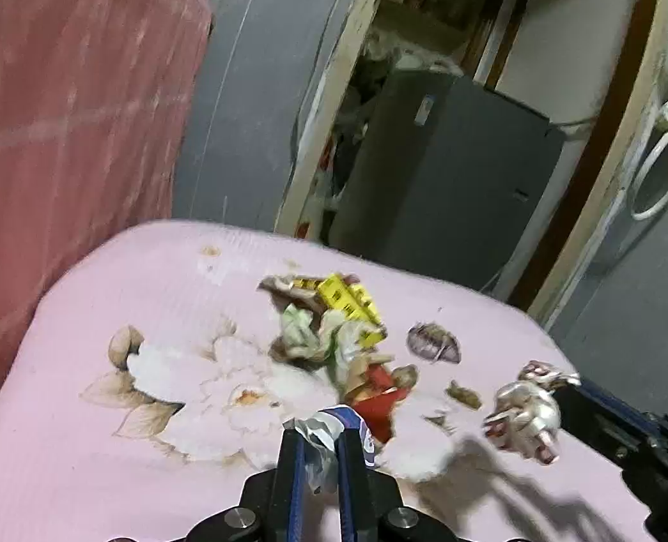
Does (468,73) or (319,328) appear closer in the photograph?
(319,328)

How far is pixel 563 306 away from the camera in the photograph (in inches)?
36.92

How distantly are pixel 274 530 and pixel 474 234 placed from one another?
1.28m

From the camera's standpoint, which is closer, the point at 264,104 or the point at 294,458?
the point at 294,458

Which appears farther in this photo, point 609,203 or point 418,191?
point 418,191

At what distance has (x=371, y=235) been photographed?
1.30 metres

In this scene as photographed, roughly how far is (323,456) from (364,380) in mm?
75

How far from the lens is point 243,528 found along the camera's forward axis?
0.208 feet

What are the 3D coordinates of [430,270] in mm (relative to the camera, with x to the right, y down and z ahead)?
(319, -8, 1277)

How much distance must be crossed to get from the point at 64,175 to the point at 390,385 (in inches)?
9.37

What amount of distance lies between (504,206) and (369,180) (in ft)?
1.59

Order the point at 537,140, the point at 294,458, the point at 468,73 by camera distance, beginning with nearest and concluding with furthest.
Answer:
the point at 294,458 < the point at 537,140 < the point at 468,73

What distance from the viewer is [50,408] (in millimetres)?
129

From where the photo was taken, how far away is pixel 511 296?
42.22 inches

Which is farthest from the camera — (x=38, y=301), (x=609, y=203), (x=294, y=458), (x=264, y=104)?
(x=609, y=203)

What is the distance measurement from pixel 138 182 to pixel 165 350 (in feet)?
0.95

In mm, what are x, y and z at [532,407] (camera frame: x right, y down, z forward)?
(69, 44, 117)

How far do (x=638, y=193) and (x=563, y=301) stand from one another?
1.228 feet

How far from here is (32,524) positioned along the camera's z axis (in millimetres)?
83

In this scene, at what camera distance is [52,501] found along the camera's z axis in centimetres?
9.4

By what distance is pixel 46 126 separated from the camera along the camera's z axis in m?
0.16

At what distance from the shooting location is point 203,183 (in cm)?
66.2

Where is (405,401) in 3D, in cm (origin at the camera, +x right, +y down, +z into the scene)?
(4.1, 7.2, 20.9)
